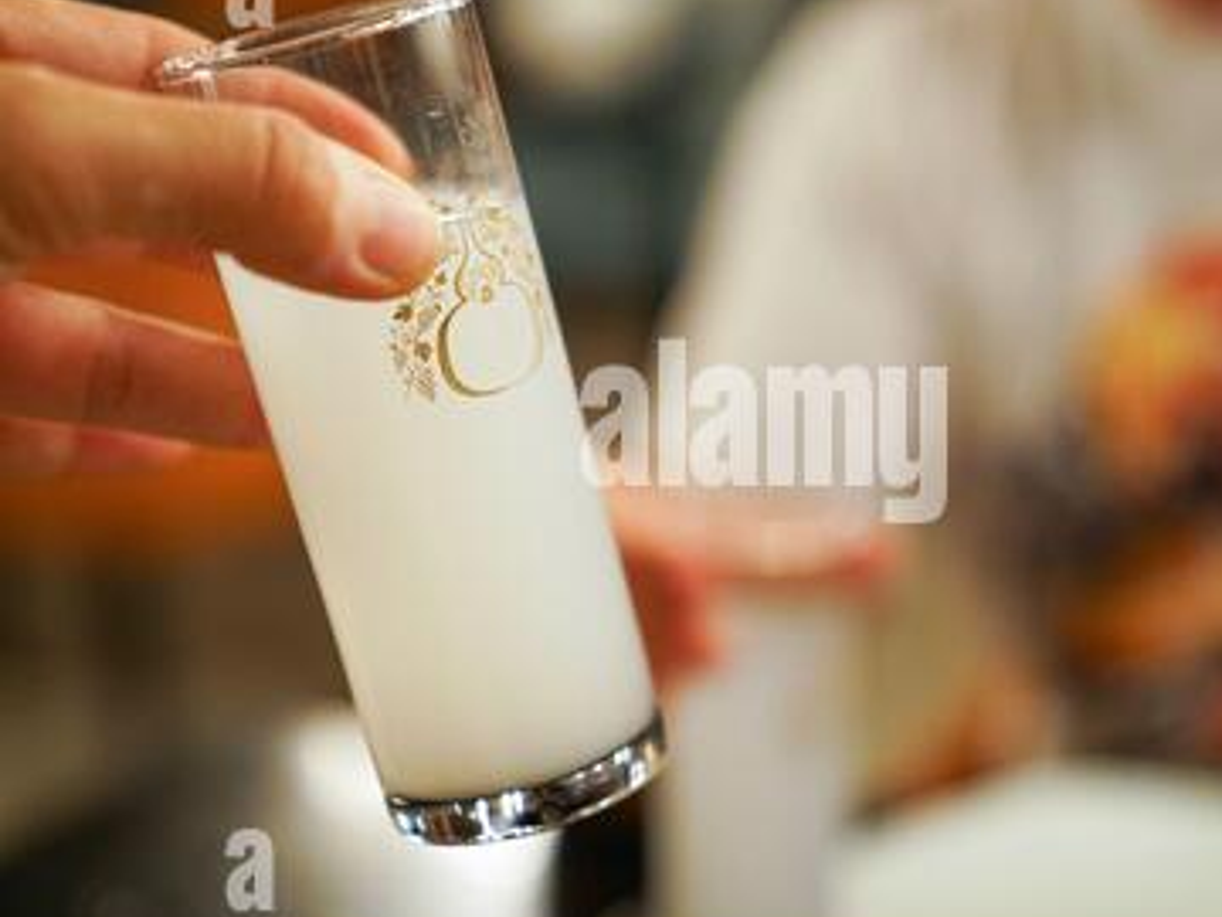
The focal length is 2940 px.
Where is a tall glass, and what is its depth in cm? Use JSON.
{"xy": [446, 456], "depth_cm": 50.0}
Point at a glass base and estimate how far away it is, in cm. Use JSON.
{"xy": [534, 799], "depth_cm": 52.5}
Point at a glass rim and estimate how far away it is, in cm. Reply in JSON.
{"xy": [313, 32], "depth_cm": 48.1}
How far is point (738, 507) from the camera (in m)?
0.726
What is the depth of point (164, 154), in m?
0.460
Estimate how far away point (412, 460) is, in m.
0.499
